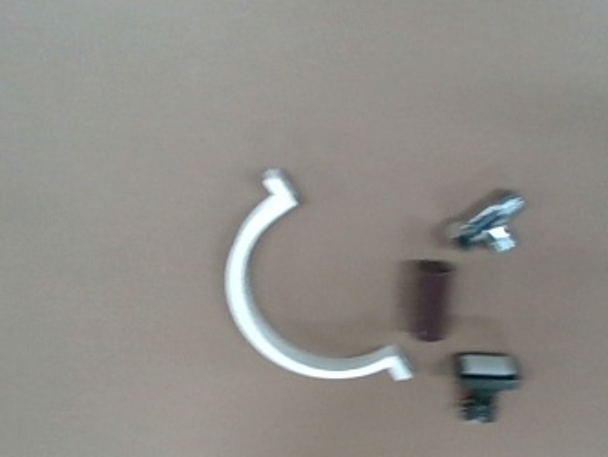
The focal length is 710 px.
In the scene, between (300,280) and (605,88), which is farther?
(300,280)

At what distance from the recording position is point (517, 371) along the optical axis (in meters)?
0.590

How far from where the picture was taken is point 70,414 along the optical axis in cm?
63.2

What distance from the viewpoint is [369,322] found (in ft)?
1.923

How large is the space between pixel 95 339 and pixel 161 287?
0.244 ft

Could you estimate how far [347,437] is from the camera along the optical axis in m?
0.620

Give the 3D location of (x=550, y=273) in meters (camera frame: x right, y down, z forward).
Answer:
(0.203, 0.036, 0.562)

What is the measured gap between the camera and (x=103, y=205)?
1.883ft

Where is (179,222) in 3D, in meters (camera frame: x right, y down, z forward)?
(-0.094, -0.003, 0.573)

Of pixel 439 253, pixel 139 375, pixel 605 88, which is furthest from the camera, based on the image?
pixel 139 375

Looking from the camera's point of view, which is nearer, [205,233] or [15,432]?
[205,233]

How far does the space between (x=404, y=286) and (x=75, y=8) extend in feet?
1.021

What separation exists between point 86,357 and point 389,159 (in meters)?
0.302

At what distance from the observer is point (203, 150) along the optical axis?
21.86 inches

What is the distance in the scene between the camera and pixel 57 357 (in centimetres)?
61.6

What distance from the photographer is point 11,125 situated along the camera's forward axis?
0.561 m

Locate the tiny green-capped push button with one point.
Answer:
[490, 223]

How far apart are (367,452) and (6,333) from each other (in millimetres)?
320
